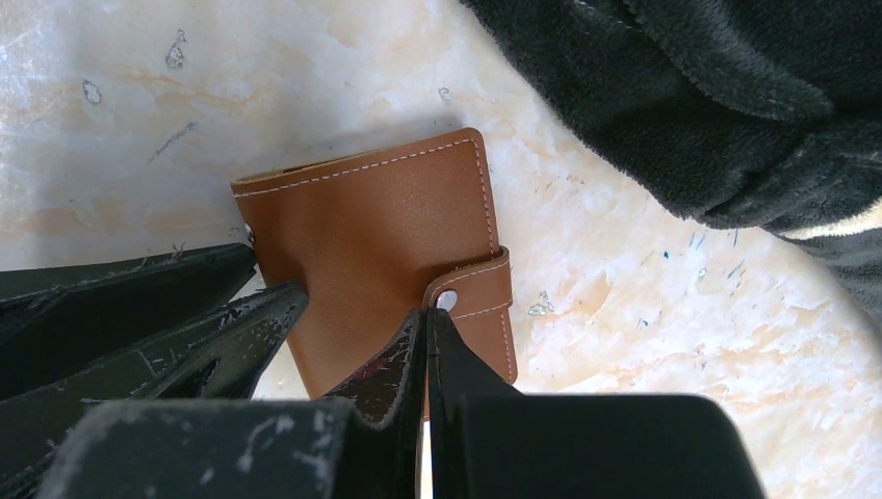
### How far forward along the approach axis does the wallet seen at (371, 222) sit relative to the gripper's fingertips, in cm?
1.8 centimeters

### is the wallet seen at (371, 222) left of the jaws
yes

